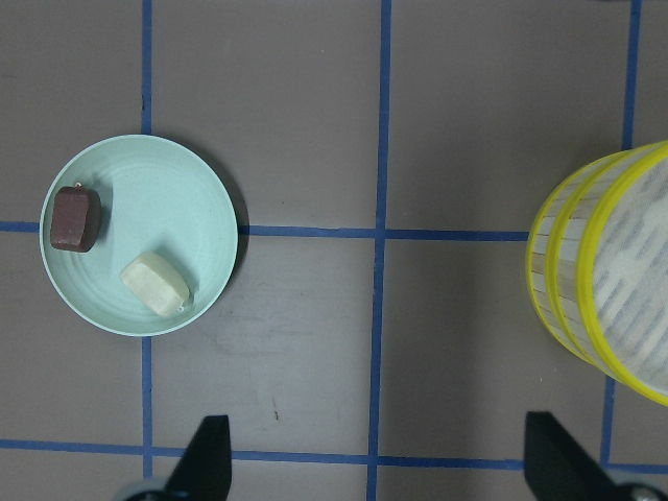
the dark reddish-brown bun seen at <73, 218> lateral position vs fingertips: 26.3 centimeters to the left
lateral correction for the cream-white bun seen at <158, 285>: 18.3 centimeters to the left
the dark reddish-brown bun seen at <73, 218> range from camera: 45.9 centimeters
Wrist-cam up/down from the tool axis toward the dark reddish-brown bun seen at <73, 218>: Up
